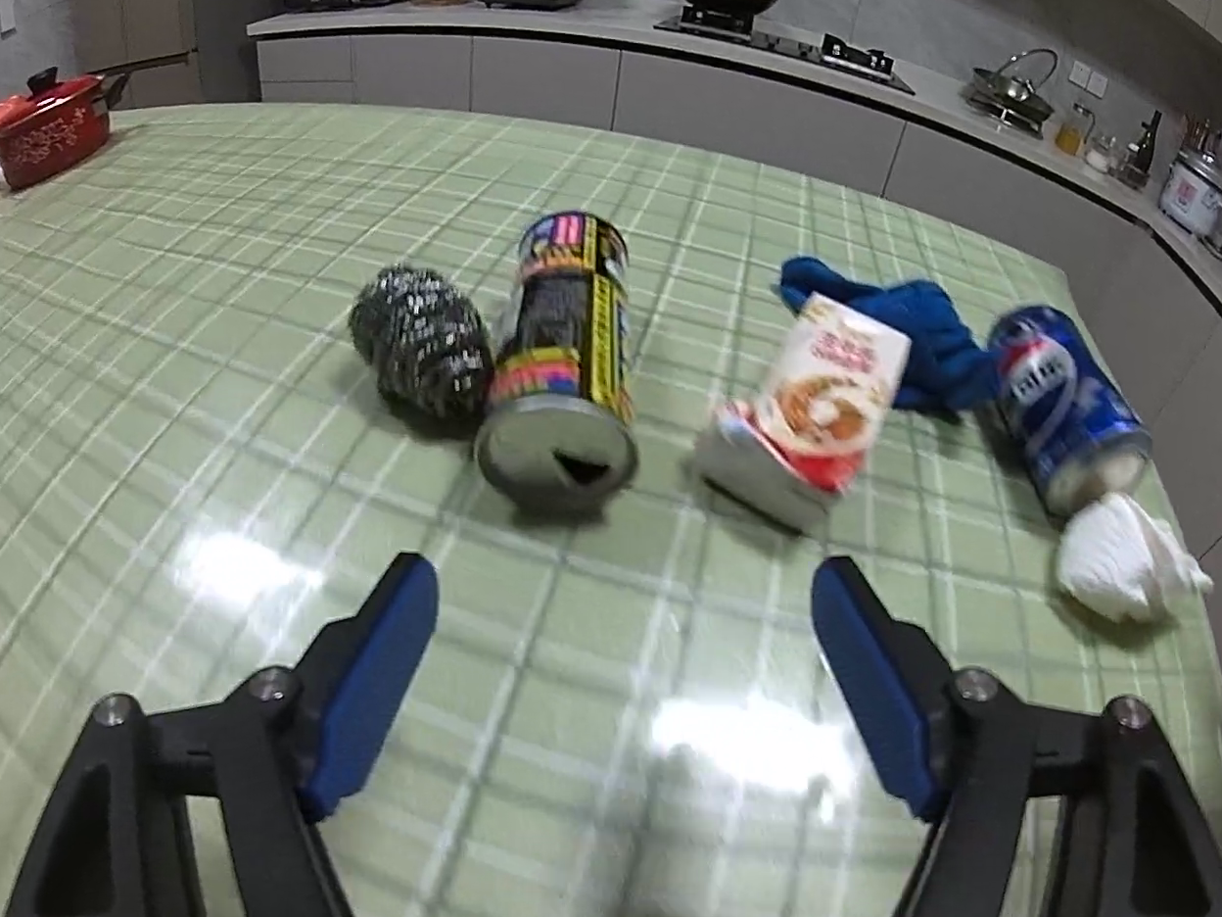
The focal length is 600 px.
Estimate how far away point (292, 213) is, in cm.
34.4
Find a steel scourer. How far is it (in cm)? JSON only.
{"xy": [421, 352], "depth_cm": 21.1}
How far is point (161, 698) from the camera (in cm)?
12.8
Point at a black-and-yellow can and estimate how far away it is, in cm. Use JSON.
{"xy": [563, 366], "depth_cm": 18.6}
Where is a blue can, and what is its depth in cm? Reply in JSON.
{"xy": [1062, 406], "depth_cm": 21.7}
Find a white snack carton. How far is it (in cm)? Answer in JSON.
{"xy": [808, 410], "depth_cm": 21.7}
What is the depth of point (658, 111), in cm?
144.3
